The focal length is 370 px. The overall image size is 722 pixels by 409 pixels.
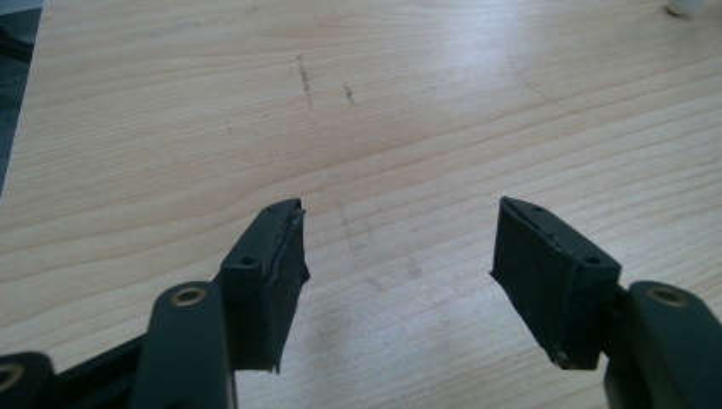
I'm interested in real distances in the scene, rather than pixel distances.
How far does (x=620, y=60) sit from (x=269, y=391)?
0.784 feet

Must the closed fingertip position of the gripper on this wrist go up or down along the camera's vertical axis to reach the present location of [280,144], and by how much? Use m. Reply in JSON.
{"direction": "up", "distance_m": 0.037}

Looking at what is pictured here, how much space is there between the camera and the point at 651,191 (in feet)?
0.528

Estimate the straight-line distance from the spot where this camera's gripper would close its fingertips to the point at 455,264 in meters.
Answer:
0.046

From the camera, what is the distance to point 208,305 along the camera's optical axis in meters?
0.064

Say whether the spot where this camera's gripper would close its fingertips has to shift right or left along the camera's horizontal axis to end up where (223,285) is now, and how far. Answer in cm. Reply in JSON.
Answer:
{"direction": "left", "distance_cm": 3.5}

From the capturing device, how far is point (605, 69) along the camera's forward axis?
200 mm

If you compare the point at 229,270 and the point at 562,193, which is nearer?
the point at 229,270

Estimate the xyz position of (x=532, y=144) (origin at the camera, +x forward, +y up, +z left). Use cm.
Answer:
(17.6, 2.9, -8.1)

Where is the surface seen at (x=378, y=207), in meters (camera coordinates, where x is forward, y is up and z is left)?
(0.160, -0.001, -0.008)

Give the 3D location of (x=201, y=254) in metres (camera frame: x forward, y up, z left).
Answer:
(0.151, -0.020, 0.065)

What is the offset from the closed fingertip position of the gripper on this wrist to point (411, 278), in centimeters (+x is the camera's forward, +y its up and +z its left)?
(3.1, -2.1, -1.0)

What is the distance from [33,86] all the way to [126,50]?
5.2cm

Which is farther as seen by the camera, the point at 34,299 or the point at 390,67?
the point at 390,67

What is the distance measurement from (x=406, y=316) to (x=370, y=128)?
0.092 m

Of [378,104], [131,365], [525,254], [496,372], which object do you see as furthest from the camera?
[378,104]

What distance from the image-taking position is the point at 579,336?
0.073 metres

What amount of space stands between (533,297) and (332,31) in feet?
0.634

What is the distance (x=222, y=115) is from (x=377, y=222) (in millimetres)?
100

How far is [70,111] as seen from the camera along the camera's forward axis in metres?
0.193

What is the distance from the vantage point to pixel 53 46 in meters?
0.219

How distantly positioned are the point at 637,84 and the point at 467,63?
8.9 centimetres

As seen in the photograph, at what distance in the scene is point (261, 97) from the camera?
0.638ft

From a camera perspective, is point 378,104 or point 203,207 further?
point 378,104

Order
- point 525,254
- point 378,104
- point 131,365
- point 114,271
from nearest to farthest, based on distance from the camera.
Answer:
point 131,365
point 525,254
point 114,271
point 378,104

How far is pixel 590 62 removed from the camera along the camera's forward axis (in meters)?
0.203

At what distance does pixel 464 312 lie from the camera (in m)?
0.137
